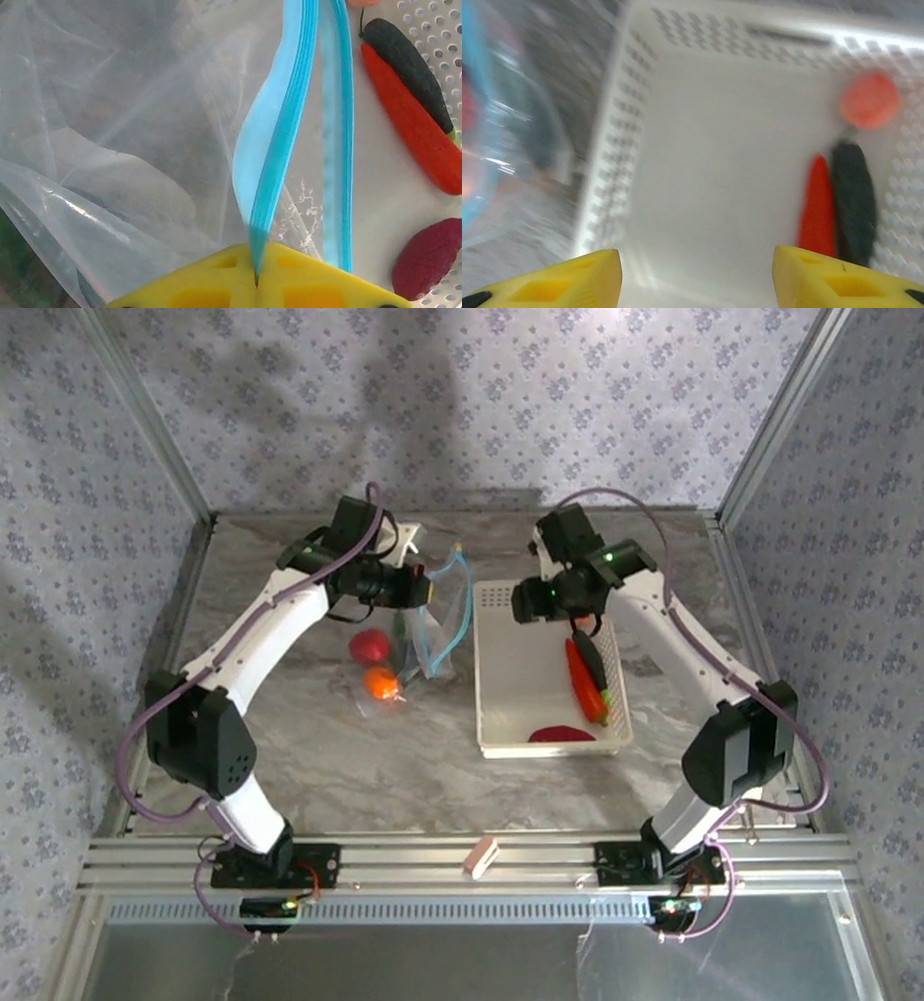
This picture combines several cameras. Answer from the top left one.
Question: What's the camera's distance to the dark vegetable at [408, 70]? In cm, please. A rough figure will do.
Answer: 37 centimetres

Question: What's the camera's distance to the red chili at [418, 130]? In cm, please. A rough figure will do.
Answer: 38 centimetres

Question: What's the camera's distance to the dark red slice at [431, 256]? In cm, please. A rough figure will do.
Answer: 35 centimetres

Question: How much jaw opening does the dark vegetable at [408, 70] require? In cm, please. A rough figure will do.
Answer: 3 centimetres

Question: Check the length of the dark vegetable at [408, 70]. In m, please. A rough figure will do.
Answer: 0.12 metres

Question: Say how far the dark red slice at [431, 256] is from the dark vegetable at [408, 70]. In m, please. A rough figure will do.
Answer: 0.17 metres

